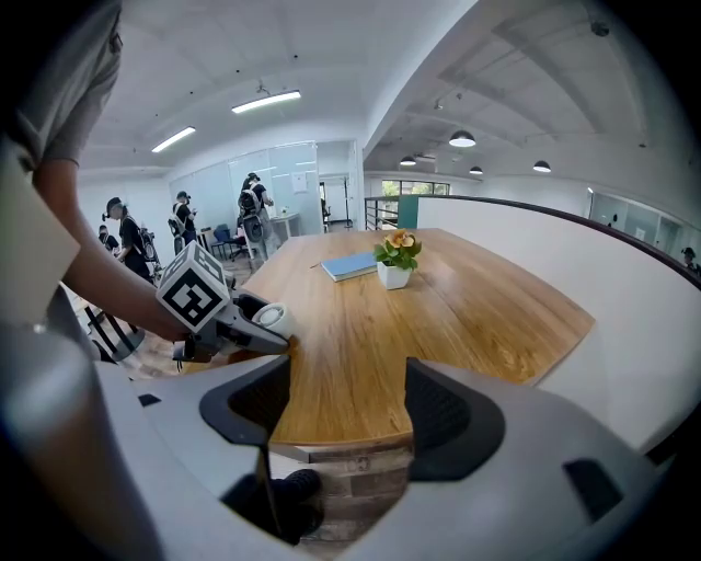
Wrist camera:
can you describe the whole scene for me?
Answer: it's a bright, white indoor space with a wooden table in the middle, holding a potted flower and a blue book. on the left, someone's arm reaches in with a gripper device that has a black and white marker cube on it, near a white round object. behind them, several people in dark clothes and caps are standing around, some wearing backpacks.
The spot at pixel (225, 197) or the spot at pixel (371, 176): which one is farther away from the camera?
Answer: The spot at pixel (371, 176).
What distance separates the spot at pixel (315, 316) from the camera?
Answer: Roughly 33 centimeters.
Let me know the depth of the point @ (269, 320).
Answer: Roughly 25 centimeters.
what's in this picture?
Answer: a fisheye view from a gripper of a wooden table with a small potted flower and a blue book on it, in a bright room with people in the background.
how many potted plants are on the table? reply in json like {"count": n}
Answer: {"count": 1}
Range to the spot at pixel (225, 244)?
Answer: Roughly 349 centimeters.
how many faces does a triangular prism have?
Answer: a triangular prism has five faces.
